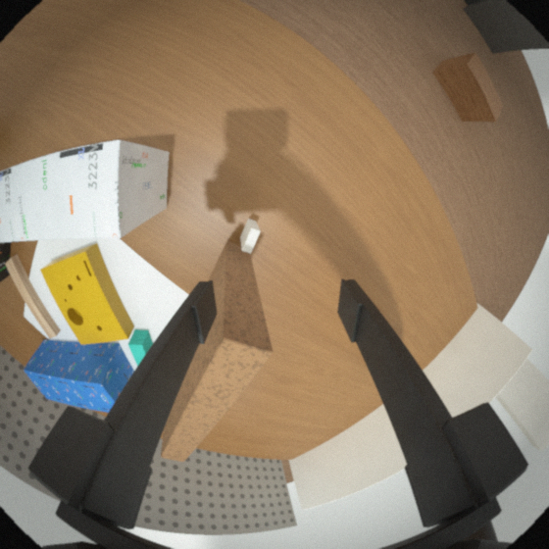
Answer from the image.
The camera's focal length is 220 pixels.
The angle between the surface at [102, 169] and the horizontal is 0 degrees.
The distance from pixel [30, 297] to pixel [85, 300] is 6.4 inches.
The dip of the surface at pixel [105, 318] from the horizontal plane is 0 degrees.
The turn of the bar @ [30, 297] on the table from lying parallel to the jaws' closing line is 76 degrees.
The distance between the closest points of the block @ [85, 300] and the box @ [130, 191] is 1.8 inches.
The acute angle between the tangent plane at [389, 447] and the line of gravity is 0 degrees.
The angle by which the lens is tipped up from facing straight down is 28 degrees.
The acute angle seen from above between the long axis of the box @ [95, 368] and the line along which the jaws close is 0 degrees.
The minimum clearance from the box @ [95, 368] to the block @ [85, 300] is 0.9 inches.
